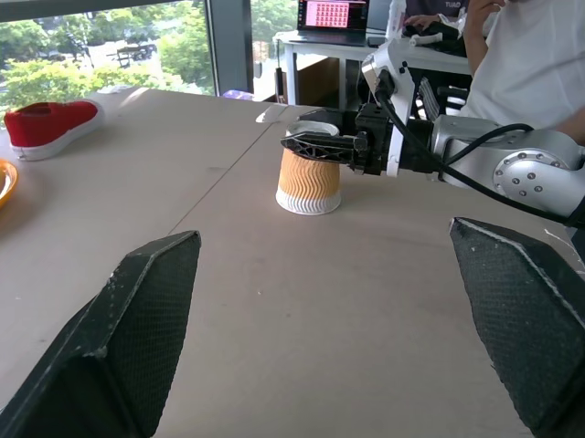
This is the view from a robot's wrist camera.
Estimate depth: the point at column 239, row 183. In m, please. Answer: 0.458 m
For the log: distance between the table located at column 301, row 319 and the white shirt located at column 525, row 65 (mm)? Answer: 907 mm
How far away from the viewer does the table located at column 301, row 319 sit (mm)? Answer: 289 mm
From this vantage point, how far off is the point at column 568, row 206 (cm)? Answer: 26.8 cm
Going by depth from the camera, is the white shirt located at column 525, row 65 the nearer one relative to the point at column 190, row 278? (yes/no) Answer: no
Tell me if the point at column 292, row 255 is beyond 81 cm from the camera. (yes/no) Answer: no
